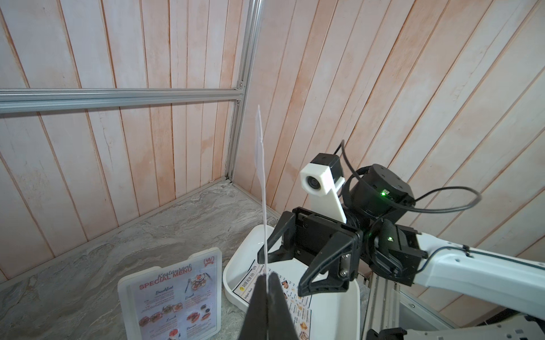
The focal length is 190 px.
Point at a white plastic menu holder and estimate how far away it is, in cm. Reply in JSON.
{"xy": [169, 298], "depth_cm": 34.0}
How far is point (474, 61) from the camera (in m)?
0.44
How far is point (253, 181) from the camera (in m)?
0.87
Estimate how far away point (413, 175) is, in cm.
56.1
